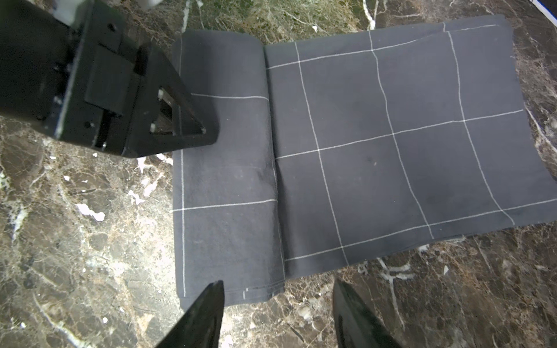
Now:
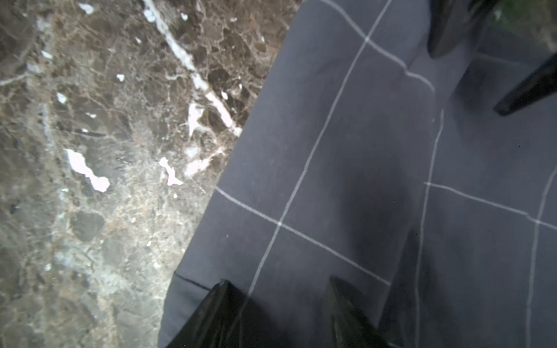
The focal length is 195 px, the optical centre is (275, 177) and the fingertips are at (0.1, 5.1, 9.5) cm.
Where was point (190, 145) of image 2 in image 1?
[143, 178]
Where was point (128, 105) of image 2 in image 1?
[103, 168]
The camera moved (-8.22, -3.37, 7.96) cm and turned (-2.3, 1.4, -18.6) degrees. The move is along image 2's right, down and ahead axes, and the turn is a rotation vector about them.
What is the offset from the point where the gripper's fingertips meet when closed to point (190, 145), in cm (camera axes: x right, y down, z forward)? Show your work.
Same point in image 1: (143, 178)
Lens distortion: small
Without the rotation = (143, 178) rotated by (2.3, -1.4, 18.6) degrees = (143, 126)
Disparity in x = 143 - 190 = -47 px
Pixels from centre = 143 - 275 = -132 px
Depth = (focal length · move right - pixels from centre · move ahead) / disparity = (195 · (-8.22) - (-132) · 7.96) / (-47) = (-1602.9 - (-1050.72)) / (-47) = -552.18 / (-47) = 11.7 cm
Right of the camera = (x - centre x) · depth / focal length = (190 - 275) · 11.7 / 195 = -5.1 cm
Down from the camera = (y - centre y) · depth / focal length = (145 - 177) · 11.7 / 195 = -1.9 cm
Offset = (right, down, depth) - fingertips = (-5.1, -1.9, 11.7) - (0.1, 5.1, 9.5) = (-5.2, -7.0, 2.2) cm
Between the fingers? no
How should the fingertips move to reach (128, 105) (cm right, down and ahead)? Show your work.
Same point in image 1: (103, 168)
Lens distortion: small, but non-square pixels can throw off triangulation
Depth by eye ≈ 11.8 cm
Right of the camera ≈ -8.9 cm
Down from the camera ≈ -4.1 cm
Offset = (right, down, depth) - fingertips = (-8.9, -4.1, 11.8) - (0.1, 5.1, 9.5) = (-9.0, -9.2, 2.3) cm
Between the fingers? no
